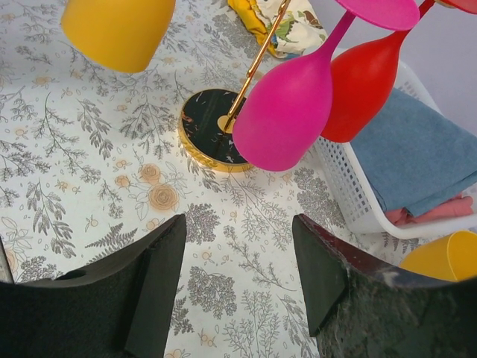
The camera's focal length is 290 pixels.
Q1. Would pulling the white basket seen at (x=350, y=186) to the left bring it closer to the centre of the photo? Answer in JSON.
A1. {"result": "yes"}

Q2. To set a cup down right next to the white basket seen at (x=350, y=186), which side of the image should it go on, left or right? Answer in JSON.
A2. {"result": "right"}

